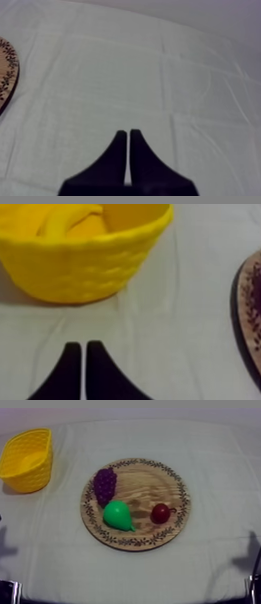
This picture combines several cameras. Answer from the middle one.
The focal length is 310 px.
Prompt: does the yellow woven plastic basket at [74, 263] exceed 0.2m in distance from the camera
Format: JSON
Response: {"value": true}

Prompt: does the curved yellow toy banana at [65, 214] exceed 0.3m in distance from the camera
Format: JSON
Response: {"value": true}

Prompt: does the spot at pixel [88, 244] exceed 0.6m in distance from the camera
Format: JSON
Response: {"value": false}

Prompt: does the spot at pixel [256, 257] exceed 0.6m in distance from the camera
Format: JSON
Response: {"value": false}

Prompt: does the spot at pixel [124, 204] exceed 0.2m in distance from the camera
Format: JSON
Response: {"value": true}

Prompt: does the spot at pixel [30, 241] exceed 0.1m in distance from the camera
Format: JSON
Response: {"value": true}

